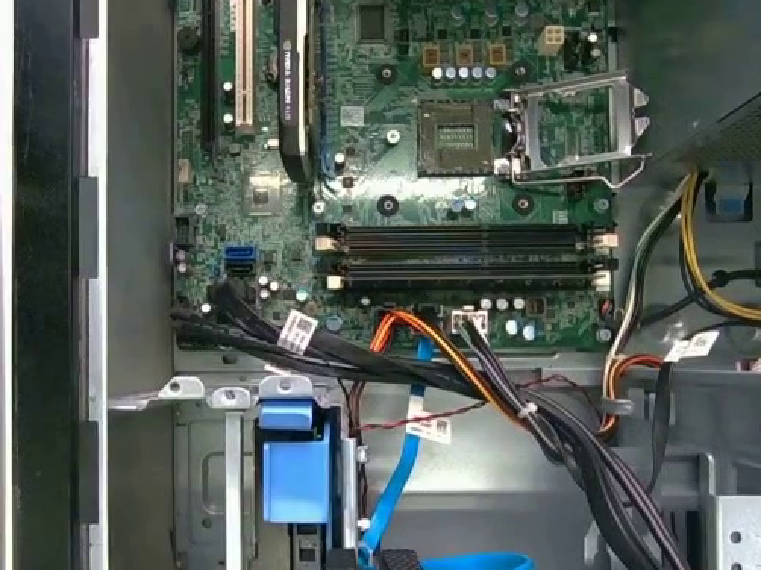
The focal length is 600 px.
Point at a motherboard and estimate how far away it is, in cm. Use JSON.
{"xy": [366, 146], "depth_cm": 33.9}
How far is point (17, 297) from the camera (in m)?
0.182
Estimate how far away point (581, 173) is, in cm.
32.4
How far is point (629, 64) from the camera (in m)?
0.323
